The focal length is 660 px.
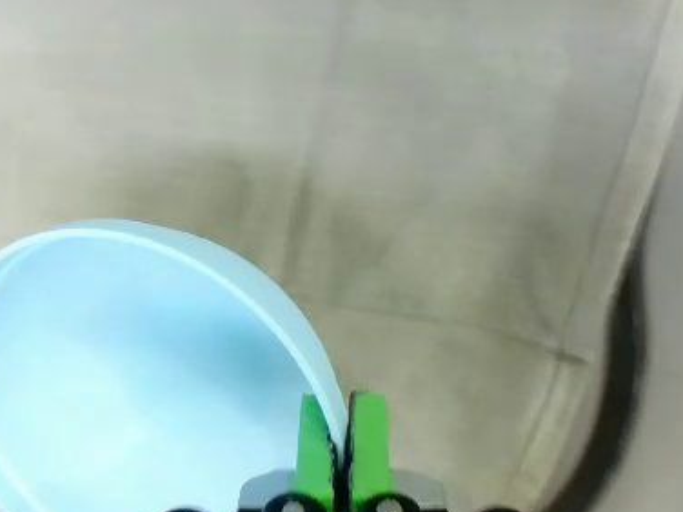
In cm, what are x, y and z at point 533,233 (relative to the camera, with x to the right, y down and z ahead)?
(5.5, -0.7, 18.5)

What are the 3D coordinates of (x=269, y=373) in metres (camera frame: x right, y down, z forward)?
(-0.017, 0.028, 0.153)

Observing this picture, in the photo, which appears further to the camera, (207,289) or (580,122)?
(580,122)

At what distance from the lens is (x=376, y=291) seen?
0.676ft

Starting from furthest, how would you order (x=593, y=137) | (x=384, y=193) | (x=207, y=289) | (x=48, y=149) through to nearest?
(x=48, y=149), (x=384, y=193), (x=593, y=137), (x=207, y=289)

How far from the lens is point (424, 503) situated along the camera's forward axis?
0.12 meters

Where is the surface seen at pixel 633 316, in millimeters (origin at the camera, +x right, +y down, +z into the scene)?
(80, 17, 169)

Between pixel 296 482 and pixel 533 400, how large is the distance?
0.11 m

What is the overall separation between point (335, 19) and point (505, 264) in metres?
0.09

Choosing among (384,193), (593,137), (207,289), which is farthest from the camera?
(384,193)

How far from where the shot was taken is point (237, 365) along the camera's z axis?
0.509ft

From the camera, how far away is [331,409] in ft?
0.43

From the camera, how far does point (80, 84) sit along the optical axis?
0.21 meters

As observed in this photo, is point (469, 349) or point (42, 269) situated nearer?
point (42, 269)

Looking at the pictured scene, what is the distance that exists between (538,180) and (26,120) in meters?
0.17

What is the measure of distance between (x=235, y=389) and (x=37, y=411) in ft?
0.20

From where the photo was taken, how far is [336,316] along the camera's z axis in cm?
21.2

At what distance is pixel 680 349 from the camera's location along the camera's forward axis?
0.20 m

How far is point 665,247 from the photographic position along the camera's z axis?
0.628ft

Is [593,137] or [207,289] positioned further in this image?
[593,137]

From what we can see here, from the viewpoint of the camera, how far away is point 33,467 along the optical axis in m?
0.17

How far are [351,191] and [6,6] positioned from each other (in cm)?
14.2
